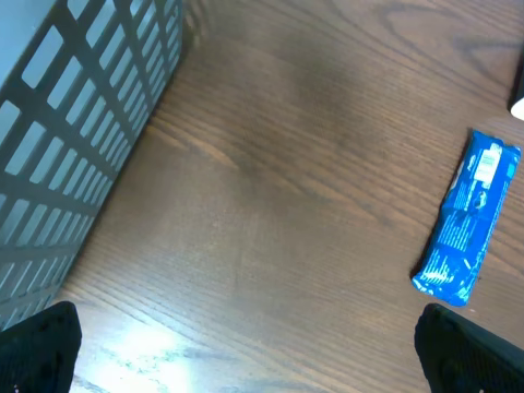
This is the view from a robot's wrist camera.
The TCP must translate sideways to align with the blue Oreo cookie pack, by 0.24 metres to the right.
